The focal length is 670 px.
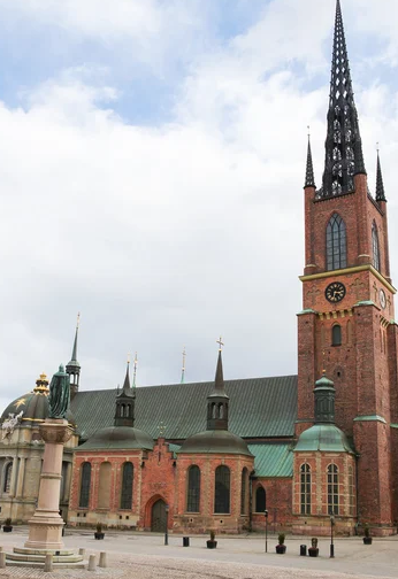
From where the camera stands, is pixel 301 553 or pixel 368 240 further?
pixel 368 240

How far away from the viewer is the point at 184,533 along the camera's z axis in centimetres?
6000

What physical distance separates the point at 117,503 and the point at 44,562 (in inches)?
1750

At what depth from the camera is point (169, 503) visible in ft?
207

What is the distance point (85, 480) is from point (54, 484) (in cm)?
4554

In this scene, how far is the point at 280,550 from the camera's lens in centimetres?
3784

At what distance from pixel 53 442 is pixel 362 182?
175 ft

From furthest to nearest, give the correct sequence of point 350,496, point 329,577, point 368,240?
point 368,240, point 350,496, point 329,577

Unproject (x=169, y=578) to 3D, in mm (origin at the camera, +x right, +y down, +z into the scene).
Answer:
(-1019, 10072, 22836)

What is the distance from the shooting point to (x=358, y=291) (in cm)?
6738

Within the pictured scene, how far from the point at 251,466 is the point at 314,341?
47.1 ft

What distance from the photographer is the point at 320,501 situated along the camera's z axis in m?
57.8

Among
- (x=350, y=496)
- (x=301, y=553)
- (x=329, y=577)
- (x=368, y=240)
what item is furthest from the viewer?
(x=368, y=240)

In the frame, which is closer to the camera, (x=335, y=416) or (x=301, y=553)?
(x=301, y=553)

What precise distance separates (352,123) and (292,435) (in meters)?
37.4

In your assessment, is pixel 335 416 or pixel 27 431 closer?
pixel 335 416

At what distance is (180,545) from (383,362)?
3141 cm

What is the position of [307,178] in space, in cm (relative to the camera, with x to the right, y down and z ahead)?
(1236, -1261, 7639)

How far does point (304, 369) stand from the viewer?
67265 millimetres

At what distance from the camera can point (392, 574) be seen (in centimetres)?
2809

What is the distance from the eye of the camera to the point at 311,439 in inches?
2389

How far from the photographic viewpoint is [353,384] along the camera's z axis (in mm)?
65007

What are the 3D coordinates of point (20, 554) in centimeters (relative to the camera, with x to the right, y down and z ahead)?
(-675, 1001, 2469)
